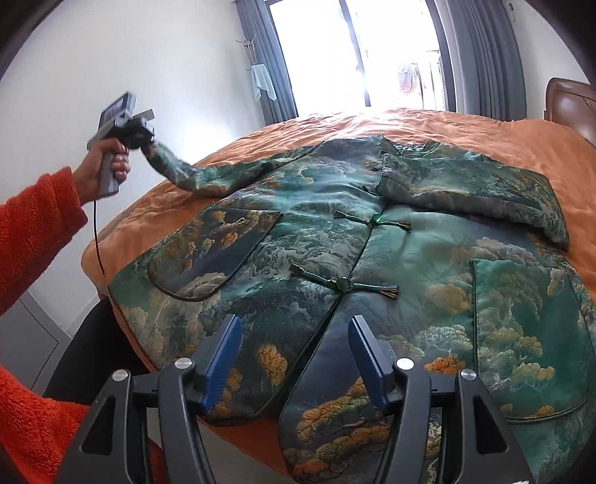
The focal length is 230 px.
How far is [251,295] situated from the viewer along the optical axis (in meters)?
0.175

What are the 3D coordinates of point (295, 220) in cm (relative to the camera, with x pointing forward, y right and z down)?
(25.1, 0.3, -3.9)

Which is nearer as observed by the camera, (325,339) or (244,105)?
(325,339)

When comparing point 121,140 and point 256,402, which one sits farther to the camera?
point 121,140

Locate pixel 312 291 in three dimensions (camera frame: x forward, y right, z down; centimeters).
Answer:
(16.6, 1.4, 2.5)

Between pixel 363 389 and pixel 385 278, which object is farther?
pixel 385 278

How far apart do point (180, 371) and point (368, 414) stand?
92 millimetres

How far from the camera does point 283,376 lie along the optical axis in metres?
0.124

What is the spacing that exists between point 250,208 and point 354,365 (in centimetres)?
24.1

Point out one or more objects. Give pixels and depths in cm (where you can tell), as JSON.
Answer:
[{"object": "jacket", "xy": [335, 238], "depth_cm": 21.3}, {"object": "orange bed", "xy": [465, 127]}]

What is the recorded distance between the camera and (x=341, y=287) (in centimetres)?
16.7

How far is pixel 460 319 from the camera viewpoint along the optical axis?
0.124 meters

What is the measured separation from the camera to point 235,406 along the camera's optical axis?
0.115 metres

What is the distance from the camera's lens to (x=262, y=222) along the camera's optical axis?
0.260 m

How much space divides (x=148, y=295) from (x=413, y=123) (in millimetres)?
1040

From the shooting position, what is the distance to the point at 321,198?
0.944 ft

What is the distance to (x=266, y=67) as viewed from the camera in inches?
87.32

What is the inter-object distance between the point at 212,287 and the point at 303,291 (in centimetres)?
8.4
